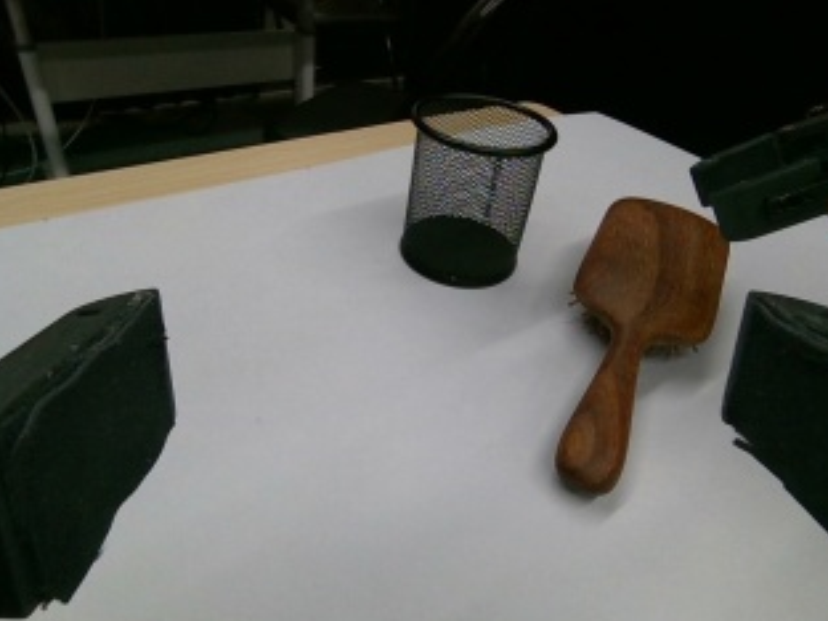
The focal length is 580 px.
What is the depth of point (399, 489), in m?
0.256
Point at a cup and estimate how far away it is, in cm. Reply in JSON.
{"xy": [460, 171], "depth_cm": 33.0}
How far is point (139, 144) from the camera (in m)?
1.829
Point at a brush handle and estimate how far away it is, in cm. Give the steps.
Pixel: (595, 431)
Endpoints: (580, 404), (630, 421)
Apparent span = sqrt((630 - 580)^2 + (421 - 404)^2) = 53 px
Real span ≈ 2.4 cm
Depth = focal length * real span / apparent span = 580 * 2.4 / 53 = 26.3 cm
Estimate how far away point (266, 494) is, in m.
0.246
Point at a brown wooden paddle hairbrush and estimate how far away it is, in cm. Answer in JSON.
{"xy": [656, 261], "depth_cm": 34.9}
